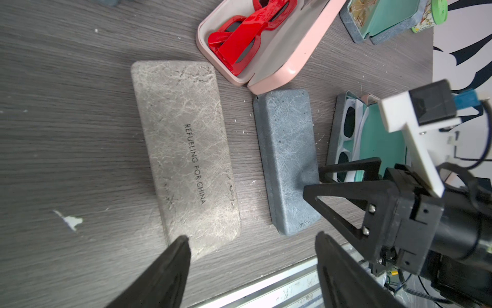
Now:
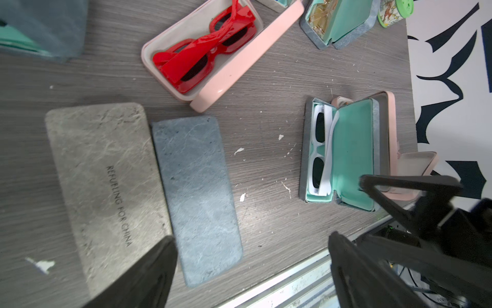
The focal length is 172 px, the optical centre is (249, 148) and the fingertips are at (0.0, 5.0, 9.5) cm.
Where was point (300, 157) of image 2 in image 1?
[327, 149]
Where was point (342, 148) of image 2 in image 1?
[369, 146]
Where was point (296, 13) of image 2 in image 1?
out of view
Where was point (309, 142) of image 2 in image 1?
[338, 135]
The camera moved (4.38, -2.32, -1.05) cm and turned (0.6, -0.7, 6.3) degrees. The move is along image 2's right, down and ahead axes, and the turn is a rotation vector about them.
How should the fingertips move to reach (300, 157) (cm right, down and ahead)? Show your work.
In image 1: (327, 149)
Lens distortion: small
Corrected for the turn = (327, 149) rotated by (-0.6, 0.7, -6.3) degrees = (329, 142)
Parallax in x = 329 - 300 = 29 px
Pixels from centre = 329 - 249 = 80 px
Depth = (focal length * move right - pixels from centre * move ahead) / parallax = (172 * 4.38 - 80 * (-1.05)) / 29 = (753.36 - (-84)) / 29 = 837.36 / 29 = 28.9 cm
Right of the camera: about 8.5 cm
Down from the camera: about 1.3 cm
Offset = (right, down, depth) - fingertips = (8.5, 1.3, 28.9) - (0.0, 5.0, 9.5) = (8.5, -3.7, 19.4) cm
Between the fingers? no
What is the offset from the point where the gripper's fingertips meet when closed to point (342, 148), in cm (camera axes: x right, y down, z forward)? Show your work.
In image 1: (369, 146)
Lens distortion: small
Corrected for the turn = (369, 146) rotated by (-0.6, 0.7, -6.3) degrees = (371, 134)
Parallax in x = 371 - 342 = 29 px
Pixels from centre = 371 - 249 = 122 px
Depth = (focal length * move right - pixels from centre * move ahead) / parallax = (172 * 4.38 - 122 * (-1.05)) / 29 = (753.36 - (-128.1)) / 29 = 881.46 / 29 = 30.4 cm
Right of the camera = (x - centre x) * depth / focal length = (342 - 249) * 30.4 / 172 = 16.4 cm
Down from the camera = (y - centre y) * depth / focal length = (148 - 148) * 30.4 / 172 = 0.0 cm
Offset = (right, down, depth) - fingertips = (16.4, 0.0, 30.4) - (0.0, 5.0, 9.5) = (16.4, -5.0, 20.9) cm
Between the fingers? no
